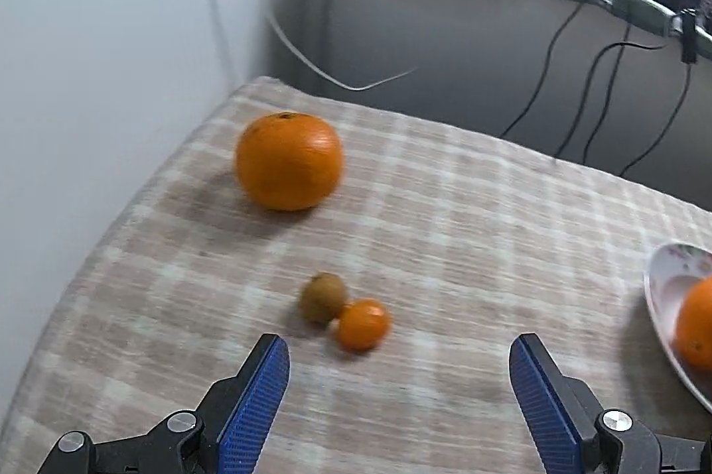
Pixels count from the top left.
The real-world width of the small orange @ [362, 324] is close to 2.5 centimetres.
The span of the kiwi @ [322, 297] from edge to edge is 2.4 centimetres.
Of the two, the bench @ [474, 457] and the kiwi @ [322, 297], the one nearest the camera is the bench.
